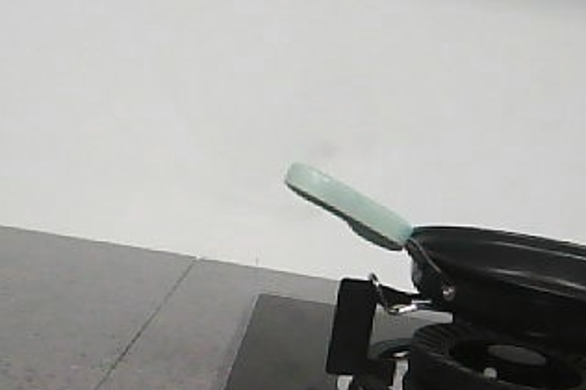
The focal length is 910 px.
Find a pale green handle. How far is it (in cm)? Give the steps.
Location: (369, 218)
Edges: (288, 172), (405, 241)
Span in pixels = √((405 − 288)² + (241 − 172)²) = 136 px
Actual span ≈ 6.2 cm
Distance from the camera = focal length × actual span / span in pixels = 910 × 6.2 / 136 = 41.5 cm
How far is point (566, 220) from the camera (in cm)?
72.5
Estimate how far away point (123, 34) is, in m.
0.702
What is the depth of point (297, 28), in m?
0.694
